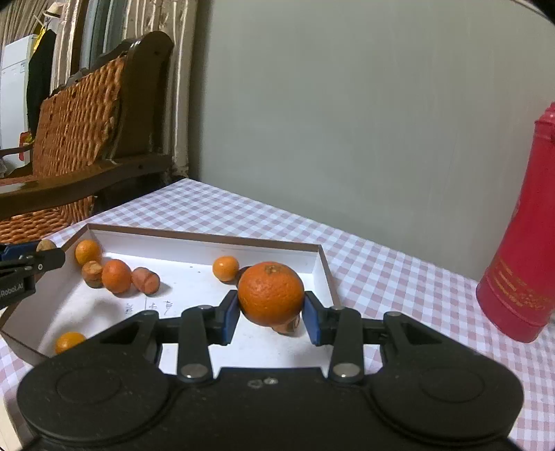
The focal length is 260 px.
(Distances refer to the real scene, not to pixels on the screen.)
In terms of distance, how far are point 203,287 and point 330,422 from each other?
0.881 feet

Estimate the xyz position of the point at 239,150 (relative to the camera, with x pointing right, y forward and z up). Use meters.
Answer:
(-0.074, 0.575, 0.197)

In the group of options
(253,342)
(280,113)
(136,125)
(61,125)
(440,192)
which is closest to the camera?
(253,342)

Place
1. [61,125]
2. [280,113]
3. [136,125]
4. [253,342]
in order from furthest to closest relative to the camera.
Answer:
1. [61,125]
2. [136,125]
3. [280,113]
4. [253,342]

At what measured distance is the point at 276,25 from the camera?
1.331ft

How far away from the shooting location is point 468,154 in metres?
0.32

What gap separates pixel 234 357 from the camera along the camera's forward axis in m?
0.21

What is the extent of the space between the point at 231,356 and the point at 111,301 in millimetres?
151

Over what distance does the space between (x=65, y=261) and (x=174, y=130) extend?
1.489ft

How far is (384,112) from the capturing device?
375 millimetres

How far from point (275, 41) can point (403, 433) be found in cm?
58.7

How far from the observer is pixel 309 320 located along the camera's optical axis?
4.54 inches

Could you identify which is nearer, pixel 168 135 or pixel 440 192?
pixel 440 192

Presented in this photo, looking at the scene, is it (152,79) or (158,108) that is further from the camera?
(158,108)

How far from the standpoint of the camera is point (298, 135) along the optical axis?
482 millimetres

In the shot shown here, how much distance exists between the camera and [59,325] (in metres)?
0.20

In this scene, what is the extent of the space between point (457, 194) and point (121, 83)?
2.447 ft

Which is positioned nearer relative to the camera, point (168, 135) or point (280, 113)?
point (280, 113)

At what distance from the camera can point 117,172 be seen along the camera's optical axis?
0.48 meters

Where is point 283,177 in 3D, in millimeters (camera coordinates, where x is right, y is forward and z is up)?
(25, 535, 123)

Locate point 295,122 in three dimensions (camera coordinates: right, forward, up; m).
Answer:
(0.047, 0.475, 0.222)

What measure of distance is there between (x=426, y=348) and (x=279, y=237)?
360 mm

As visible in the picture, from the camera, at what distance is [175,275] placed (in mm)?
302
